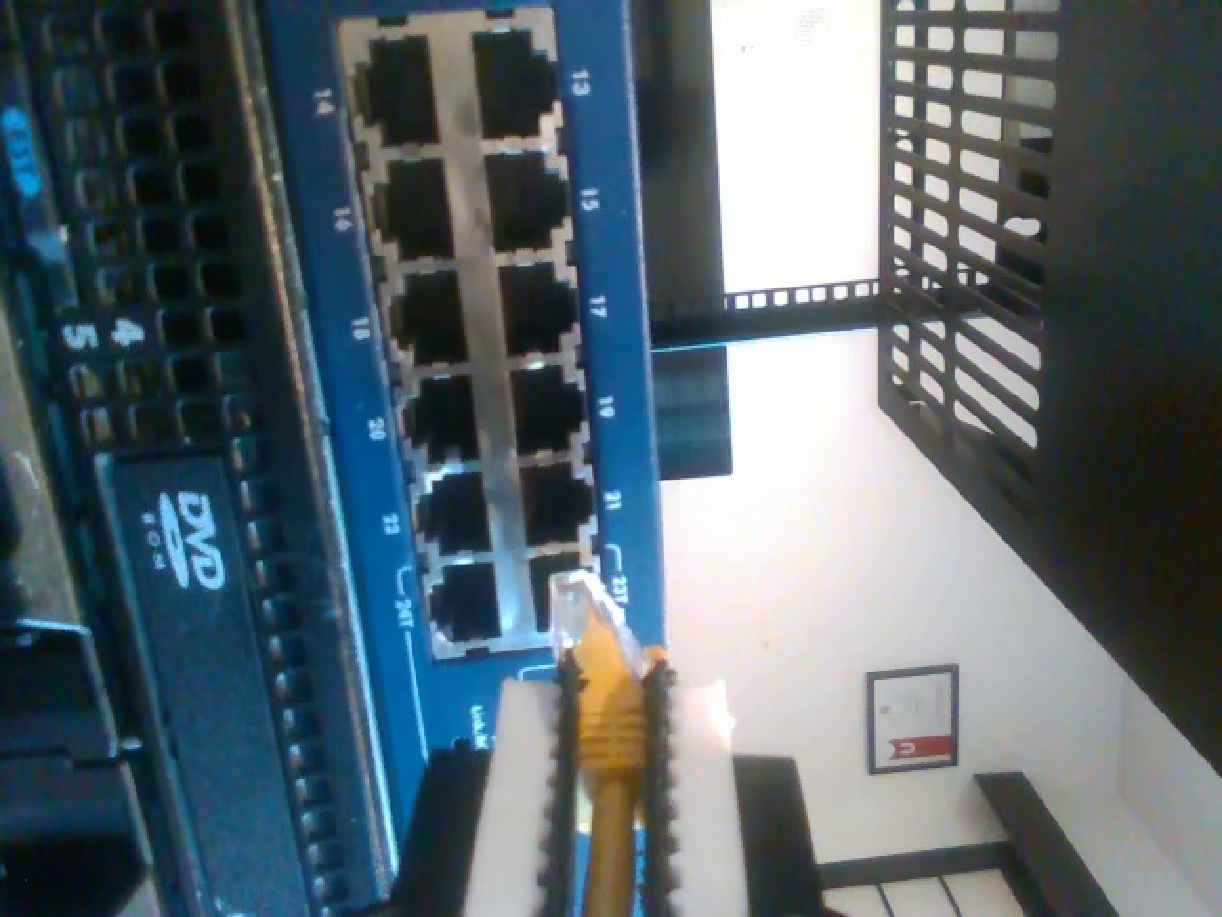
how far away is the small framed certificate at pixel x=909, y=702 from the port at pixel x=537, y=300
12.7 ft
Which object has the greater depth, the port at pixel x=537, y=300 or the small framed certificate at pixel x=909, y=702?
the small framed certificate
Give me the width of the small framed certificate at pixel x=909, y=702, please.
1.0 ft
